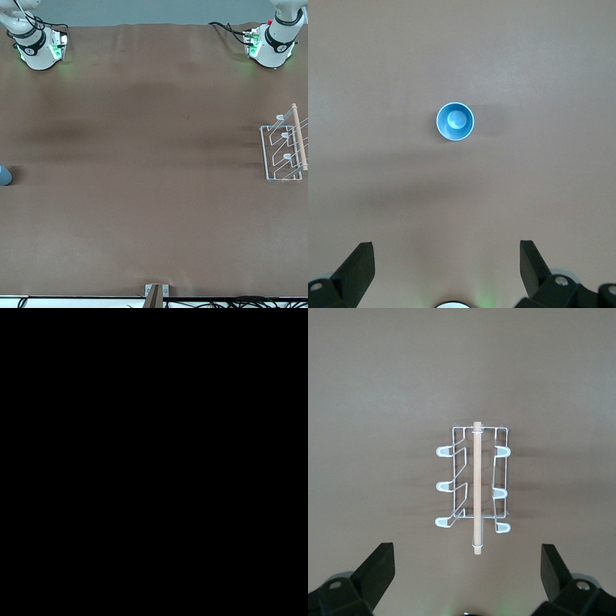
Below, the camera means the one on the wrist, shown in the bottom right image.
please estimate depth for point <597, 326>
Answer:
It's 541 millimetres away.
please estimate depth for point <404, 569>
Answer:
It's 690 millimetres away.
please estimate depth for point <481, 358>
Answer:
It's 581 millimetres away.
please estimate depth for point <389, 521>
Answer:
It's 671 millimetres away.
please estimate depth for point <492, 394>
Answer:
It's 591 millimetres away.
please estimate depth for point <539, 471>
Answer:
It's 608 millimetres away.
Report the point-to-point distance between point <342, 416> and point <539, 471>.
Answer:
Estimated: 509 millimetres.
Calculate the distance from point <404, 569> to point <481, 358>.
Answer:
Straight line: 584 millimetres.
